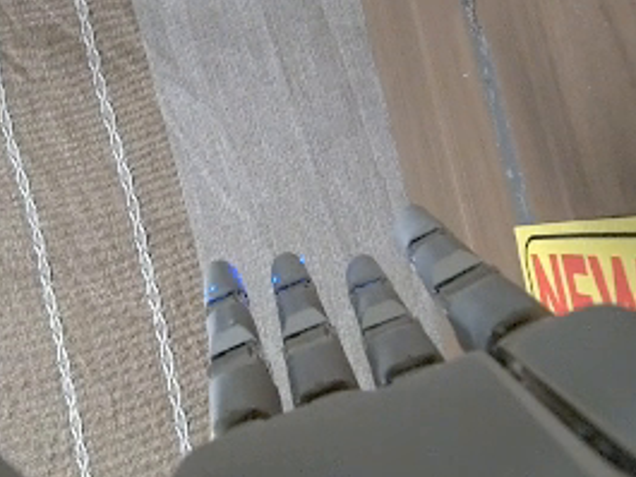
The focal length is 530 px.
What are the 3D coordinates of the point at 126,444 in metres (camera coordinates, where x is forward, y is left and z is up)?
(0.513, 0.195, -0.192)

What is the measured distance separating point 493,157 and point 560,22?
98 millimetres

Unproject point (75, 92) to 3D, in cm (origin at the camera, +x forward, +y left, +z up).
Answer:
(54.2, 25.8, 14.2)

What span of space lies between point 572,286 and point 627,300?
38 millimetres

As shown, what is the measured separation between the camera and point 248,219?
538 millimetres

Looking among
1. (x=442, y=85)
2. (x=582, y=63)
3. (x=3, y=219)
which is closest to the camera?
(x=582, y=63)

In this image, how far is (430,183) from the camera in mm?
438

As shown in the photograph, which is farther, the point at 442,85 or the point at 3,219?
the point at 3,219

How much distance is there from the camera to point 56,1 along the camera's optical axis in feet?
1.821

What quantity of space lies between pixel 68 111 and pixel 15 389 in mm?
274

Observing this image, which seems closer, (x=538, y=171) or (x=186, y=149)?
(x=538, y=171)

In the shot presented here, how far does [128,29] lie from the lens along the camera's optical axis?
1.808ft

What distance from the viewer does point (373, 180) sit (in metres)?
0.544

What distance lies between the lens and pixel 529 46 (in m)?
0.233

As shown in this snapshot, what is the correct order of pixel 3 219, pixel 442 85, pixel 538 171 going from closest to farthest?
pixel 538 171, pixel 442 85, pixel 3 219

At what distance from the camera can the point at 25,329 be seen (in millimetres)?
522

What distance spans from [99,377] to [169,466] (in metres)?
0.109

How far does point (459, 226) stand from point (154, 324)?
310 mm

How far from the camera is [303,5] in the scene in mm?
558

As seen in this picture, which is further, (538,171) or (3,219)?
(3,219)

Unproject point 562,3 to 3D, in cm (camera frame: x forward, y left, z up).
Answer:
(20.1, -8.4, 7.5)

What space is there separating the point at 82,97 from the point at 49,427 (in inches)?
12.55

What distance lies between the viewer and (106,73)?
54.5 cm
